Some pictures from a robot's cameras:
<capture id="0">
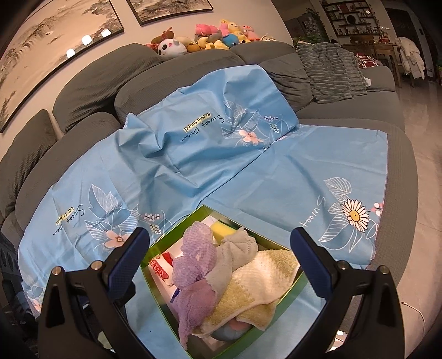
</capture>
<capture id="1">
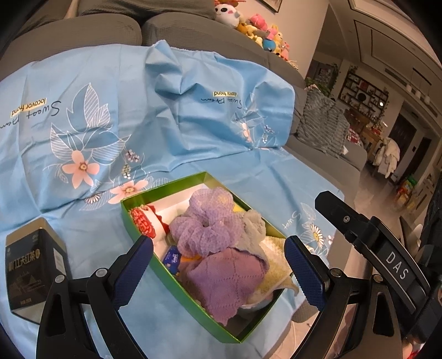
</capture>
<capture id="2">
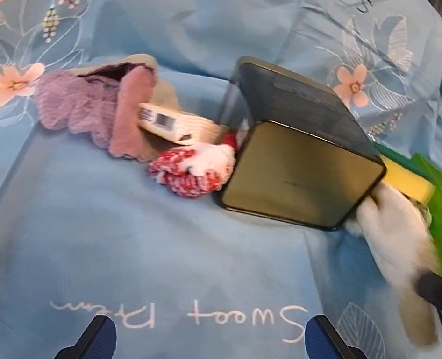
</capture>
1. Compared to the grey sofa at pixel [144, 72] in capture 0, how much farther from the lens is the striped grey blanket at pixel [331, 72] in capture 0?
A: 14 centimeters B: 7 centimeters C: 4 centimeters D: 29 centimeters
A
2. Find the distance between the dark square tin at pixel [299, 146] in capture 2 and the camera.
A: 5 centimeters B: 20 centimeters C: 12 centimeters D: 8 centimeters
B
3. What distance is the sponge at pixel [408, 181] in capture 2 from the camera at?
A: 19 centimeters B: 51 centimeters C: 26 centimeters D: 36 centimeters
C
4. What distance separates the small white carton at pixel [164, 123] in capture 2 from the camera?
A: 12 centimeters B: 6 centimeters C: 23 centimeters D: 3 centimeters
C
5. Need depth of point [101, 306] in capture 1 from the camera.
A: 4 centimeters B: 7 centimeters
A
